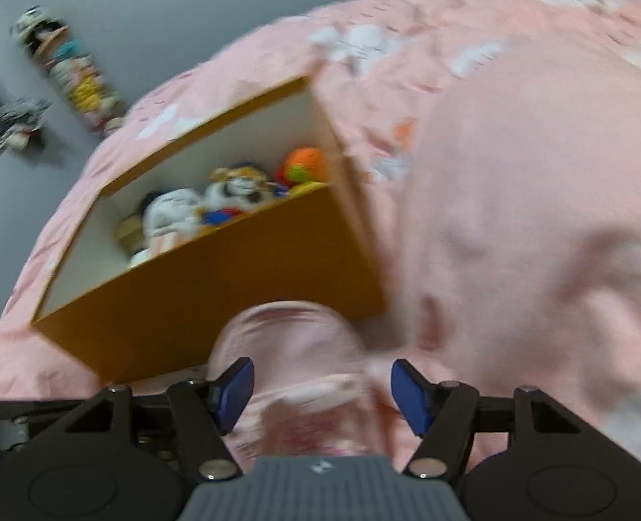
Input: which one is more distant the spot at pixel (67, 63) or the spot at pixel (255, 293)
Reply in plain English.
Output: Looks like the spot at pixel (67, 63).
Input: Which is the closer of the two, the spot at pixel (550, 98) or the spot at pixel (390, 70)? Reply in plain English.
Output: The spot at pixel (550, 98) is closer to the camera.
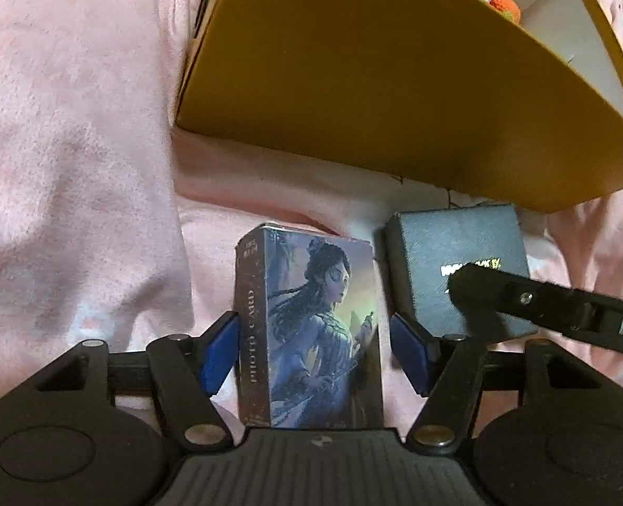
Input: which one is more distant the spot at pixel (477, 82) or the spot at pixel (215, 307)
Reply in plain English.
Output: Looks like the spot at pixel (215, 307).
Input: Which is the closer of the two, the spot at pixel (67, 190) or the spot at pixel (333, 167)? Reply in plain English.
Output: The spot at pixel (67, 190) is closer to the camera.
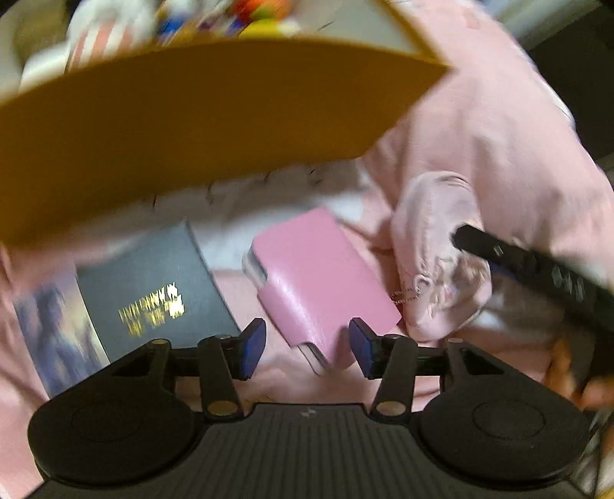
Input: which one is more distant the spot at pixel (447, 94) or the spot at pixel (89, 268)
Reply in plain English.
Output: Looks like the spot at pixel (447, 94).
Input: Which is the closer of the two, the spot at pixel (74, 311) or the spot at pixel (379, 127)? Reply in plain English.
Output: The spot at pixel (74, 311) is closer to the camera.
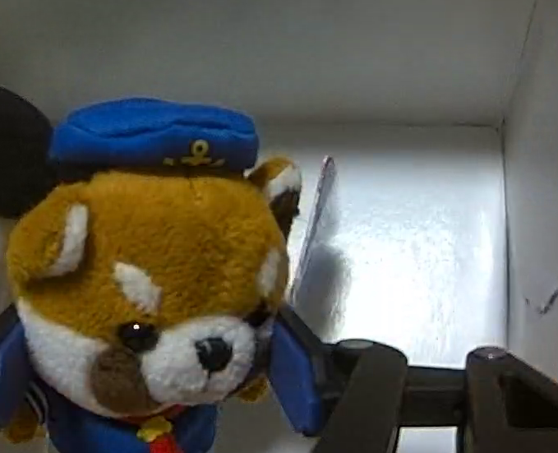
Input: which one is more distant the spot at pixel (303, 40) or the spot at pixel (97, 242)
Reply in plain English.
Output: Looks like the spot at pixel (303, 40).
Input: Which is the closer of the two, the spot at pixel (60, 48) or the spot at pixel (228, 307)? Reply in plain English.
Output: The spot at pixel (228, 307) is closer to the camera.
